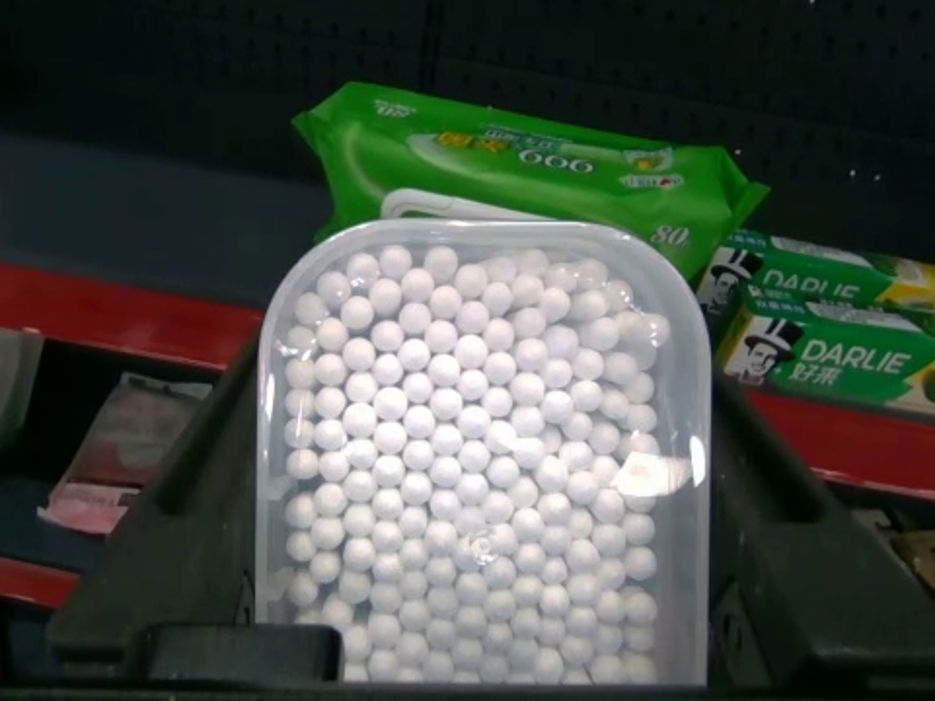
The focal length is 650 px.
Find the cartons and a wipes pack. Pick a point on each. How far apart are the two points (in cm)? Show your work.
Cartons: at (883, 341), depth ≈ 33.2 cm
Wipes pack: at (532, 158), depth ≈ 29.3 cm
Offset across the image ≈ 20.6 cm
Depth offset = 33.2 − 29.3 = 3.9 cm
Straight-line distance = √(offset across the image² + depth offset²) = √(20.6² + 3.9²) = 21.0 cm
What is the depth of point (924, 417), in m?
0.353
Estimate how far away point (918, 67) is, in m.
0.503
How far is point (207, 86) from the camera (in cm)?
59.5
